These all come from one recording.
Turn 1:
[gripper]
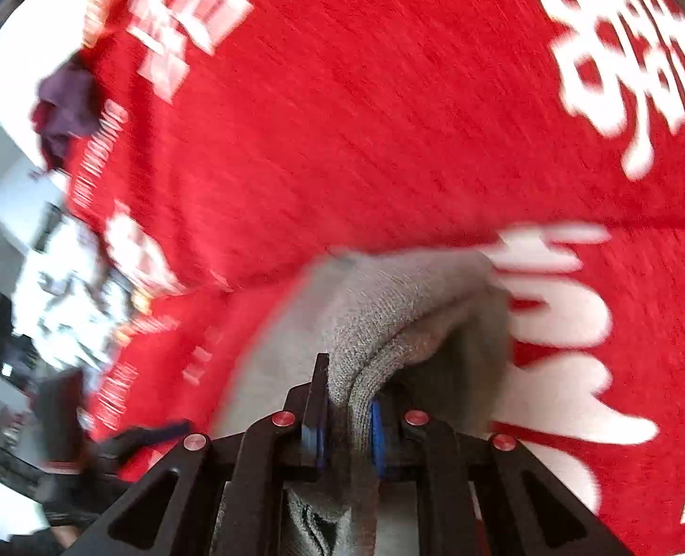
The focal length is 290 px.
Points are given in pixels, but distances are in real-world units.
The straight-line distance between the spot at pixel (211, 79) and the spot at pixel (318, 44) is 13 cm.
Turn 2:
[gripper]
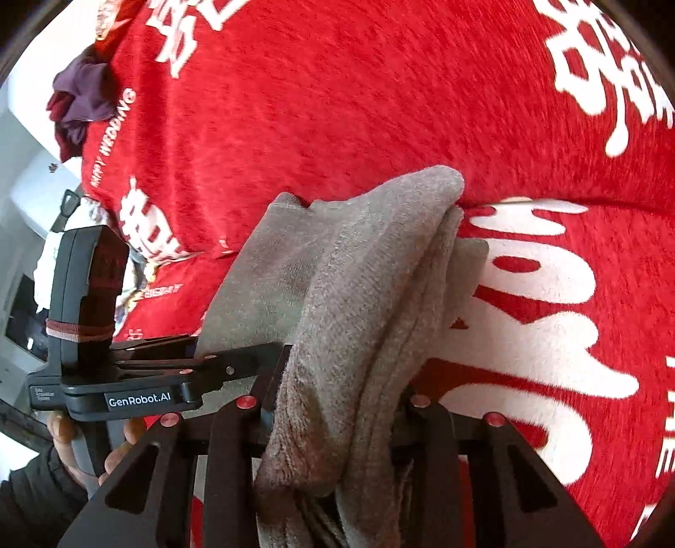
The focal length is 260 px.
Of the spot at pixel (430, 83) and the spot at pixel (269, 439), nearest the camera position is the spot at pixel (269, 439).
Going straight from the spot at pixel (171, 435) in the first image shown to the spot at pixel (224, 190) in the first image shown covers 28 cm.
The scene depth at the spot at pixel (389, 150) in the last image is 20 cm.
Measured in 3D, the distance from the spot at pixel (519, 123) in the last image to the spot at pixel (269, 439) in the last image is 25 cm.
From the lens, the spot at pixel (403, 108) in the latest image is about 17 cm away.
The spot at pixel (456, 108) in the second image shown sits 15 cm from the camera.
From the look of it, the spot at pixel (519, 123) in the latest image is 13 cm from the camera.
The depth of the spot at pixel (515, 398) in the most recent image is 13 cm.
